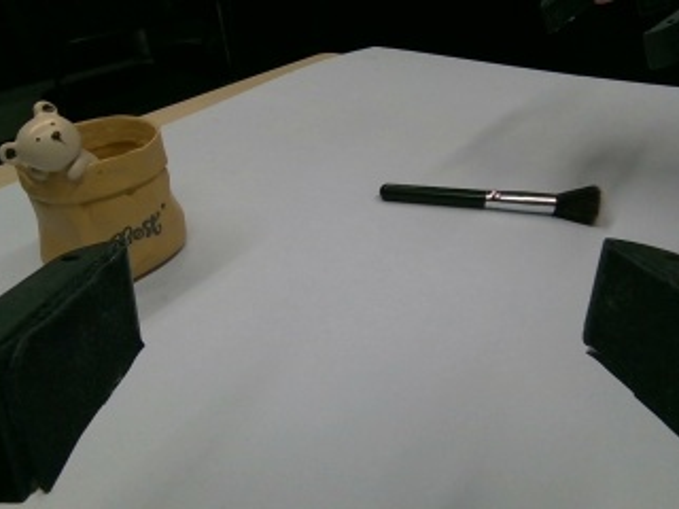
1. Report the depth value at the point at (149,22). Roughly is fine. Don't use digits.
One thousand one hundred fifty-three millimetres.
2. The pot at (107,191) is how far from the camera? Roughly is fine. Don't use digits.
Two hundred thirty-six millimetres.
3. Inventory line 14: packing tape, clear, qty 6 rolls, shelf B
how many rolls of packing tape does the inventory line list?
It lists 6 rolls.
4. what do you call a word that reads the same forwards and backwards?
It's called a palindrome.
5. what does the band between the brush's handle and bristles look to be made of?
It looks like shiny silver metal.
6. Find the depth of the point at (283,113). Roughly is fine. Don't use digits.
Four hundred ninety millimetres.
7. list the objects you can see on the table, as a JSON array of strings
["tan pot with a bear figure", "makeup brush"]
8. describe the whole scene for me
A white surface holds a tan, sack-shaped pot with a small bear figure at its rim on the left, and a dark-handled brush lying on its side toward the right. Two dark gripper fingers reach in from the left and right edges. The background behind the table is very dark.
